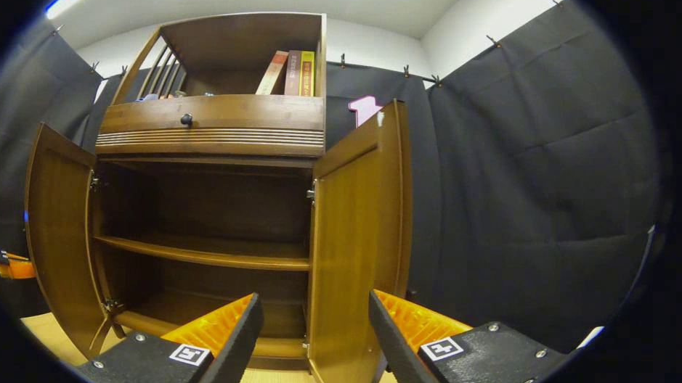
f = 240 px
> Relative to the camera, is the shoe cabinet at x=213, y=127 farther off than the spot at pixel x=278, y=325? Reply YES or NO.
NO
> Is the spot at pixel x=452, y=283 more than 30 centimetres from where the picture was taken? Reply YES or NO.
YES
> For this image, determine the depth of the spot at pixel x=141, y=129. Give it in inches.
13.6 inches
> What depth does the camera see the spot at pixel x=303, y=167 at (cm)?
43.2 centimetres
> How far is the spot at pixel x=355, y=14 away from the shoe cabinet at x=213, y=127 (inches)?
83.7 inches
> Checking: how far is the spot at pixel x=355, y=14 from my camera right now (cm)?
156.6 centimetres
